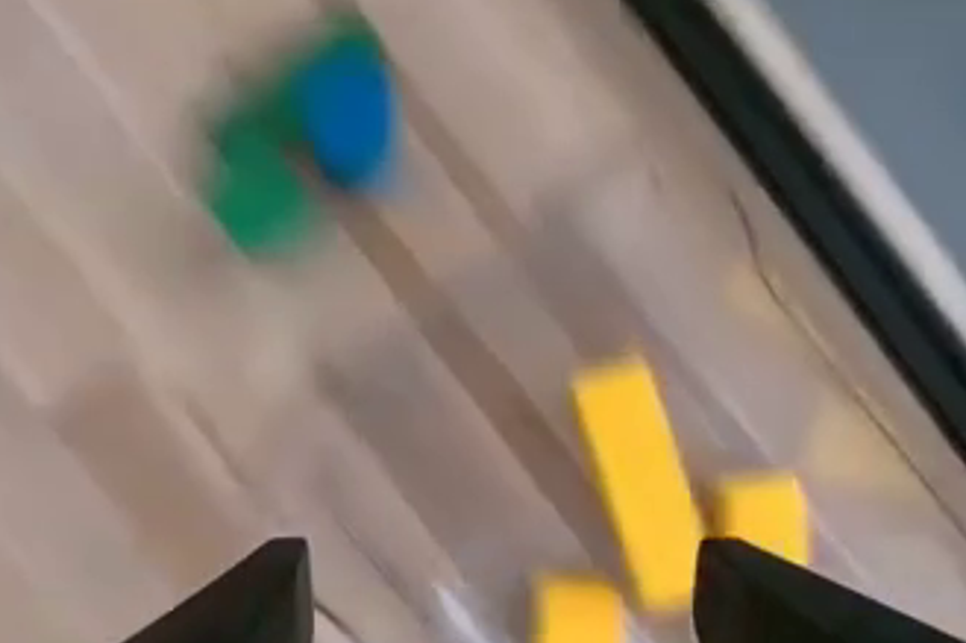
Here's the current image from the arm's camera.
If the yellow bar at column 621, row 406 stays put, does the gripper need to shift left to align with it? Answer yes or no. No
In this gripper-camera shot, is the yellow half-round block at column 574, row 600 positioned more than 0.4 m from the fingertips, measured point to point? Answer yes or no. No
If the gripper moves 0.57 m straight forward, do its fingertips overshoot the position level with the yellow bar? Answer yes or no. Yes
